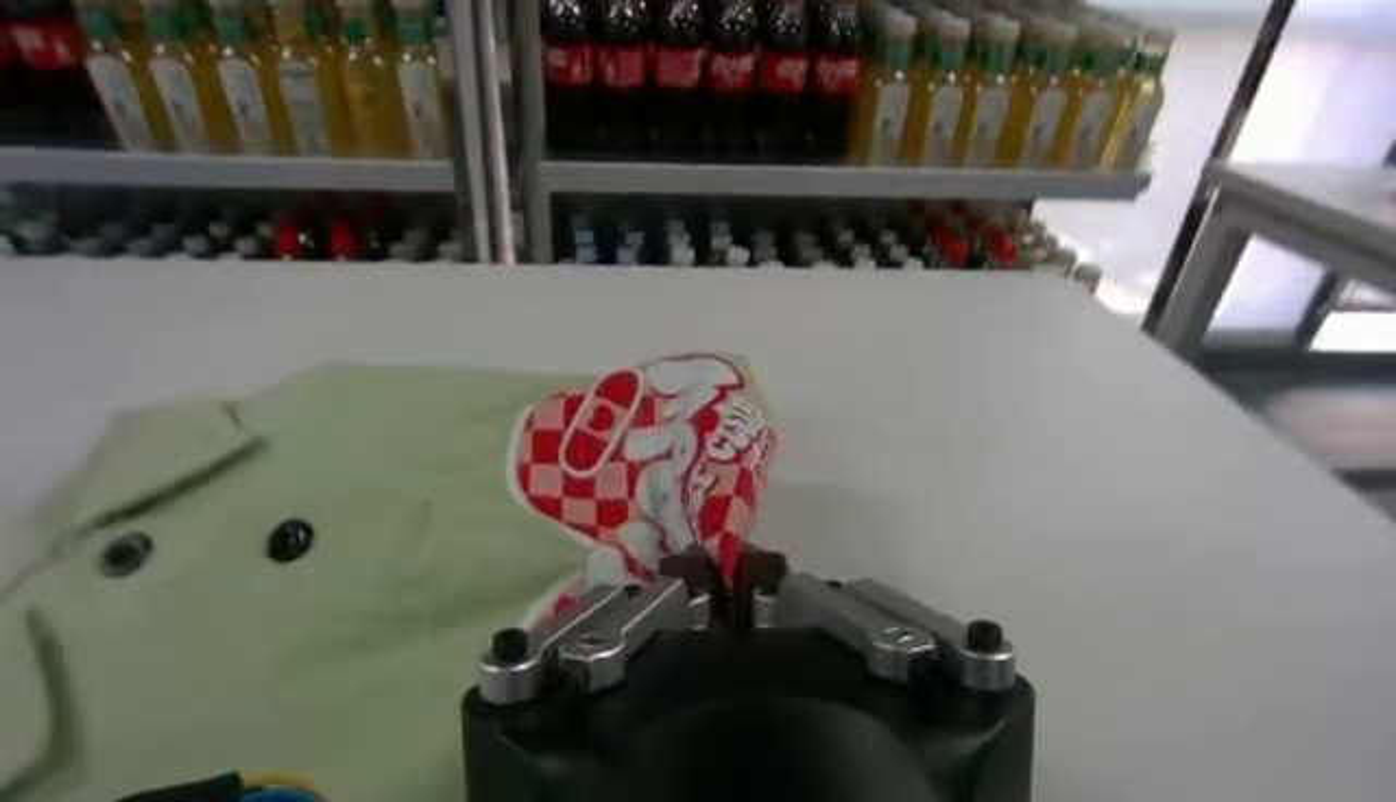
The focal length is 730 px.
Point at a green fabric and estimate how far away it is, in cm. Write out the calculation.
Location: (249, 663)
Edges: (20, 584), (561, 584)
Size in pixels = 561 - 20 = 541 px
Physical size ≈ 18.7 cm
Distance = focal length × physical size / size in pixels = 730 × 18.7 / 541 = 25.2 cm
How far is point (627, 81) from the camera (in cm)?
94.3
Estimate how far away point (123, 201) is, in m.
1.151
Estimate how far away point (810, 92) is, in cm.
97.5
